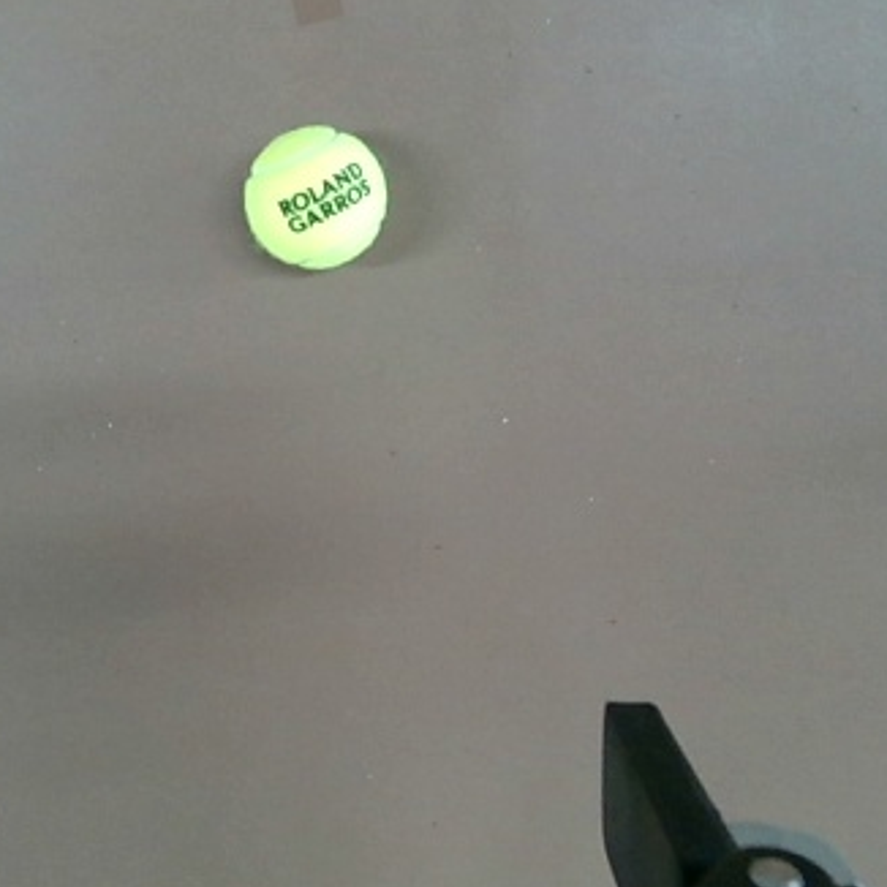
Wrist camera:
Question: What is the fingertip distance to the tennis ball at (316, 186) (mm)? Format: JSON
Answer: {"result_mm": 344}

